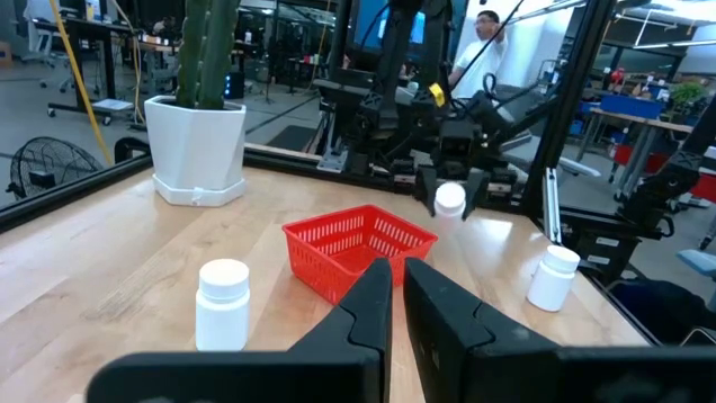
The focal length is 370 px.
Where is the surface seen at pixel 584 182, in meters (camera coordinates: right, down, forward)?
(2.868, -0.234, 4.554)

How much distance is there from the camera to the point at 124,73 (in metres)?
4.278

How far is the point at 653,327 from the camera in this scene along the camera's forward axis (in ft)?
2.442

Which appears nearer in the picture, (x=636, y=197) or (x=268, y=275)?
(x=268, y=275)

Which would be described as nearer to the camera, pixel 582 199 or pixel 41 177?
pixel 41 177

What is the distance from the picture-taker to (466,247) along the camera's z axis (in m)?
0.560

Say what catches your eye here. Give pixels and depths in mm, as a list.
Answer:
- basket [357,247]: 495 mm

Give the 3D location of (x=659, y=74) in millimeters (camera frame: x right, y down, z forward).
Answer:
(3427, -1441, 4090)

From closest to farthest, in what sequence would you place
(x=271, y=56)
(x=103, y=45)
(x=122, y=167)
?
(x=122, y=167)
(x=103, y=45)
(x=271, y=56)

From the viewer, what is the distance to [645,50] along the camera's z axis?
4117 mm

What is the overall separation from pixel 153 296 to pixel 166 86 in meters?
5.050

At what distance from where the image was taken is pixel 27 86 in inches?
179.60

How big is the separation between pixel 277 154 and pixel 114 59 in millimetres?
4590

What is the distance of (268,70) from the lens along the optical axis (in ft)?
14.900

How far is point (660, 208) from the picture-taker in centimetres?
72.2

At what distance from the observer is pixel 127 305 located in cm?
32.6

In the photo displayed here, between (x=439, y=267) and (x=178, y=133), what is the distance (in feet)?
1.286

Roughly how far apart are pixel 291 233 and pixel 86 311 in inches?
7.46
